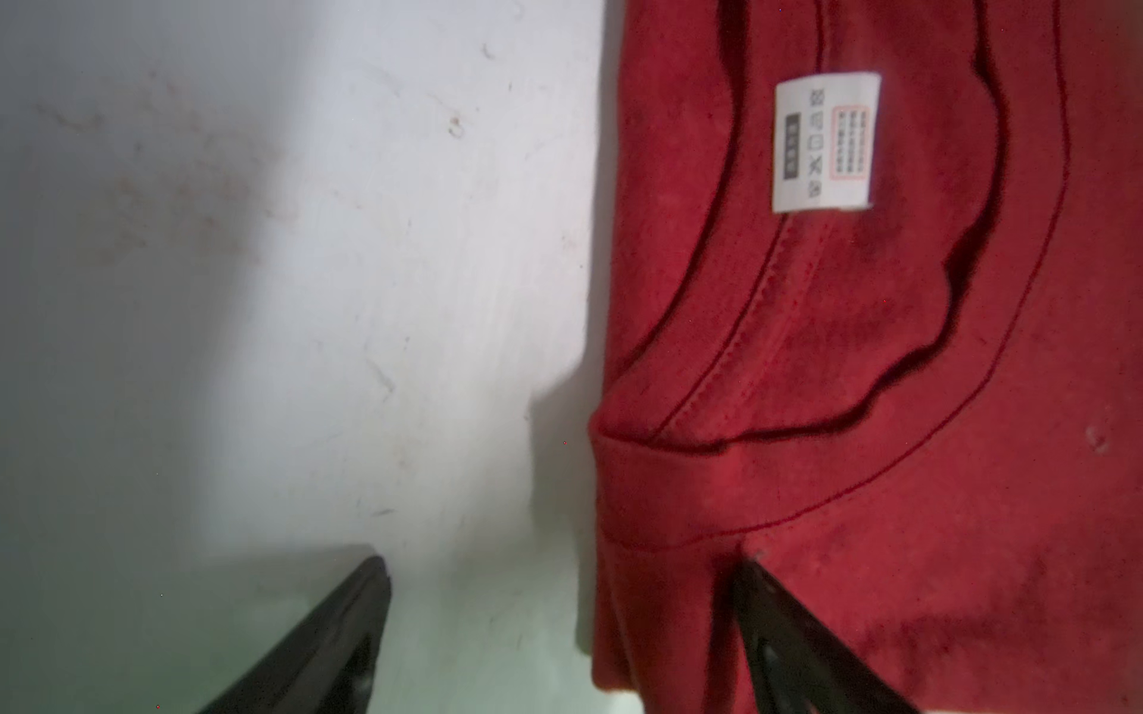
required jaw opening for the neck label at x=823, y=141: 21 millimetres
the neck label at x=823, y=141 z-depth: 85 millimetres
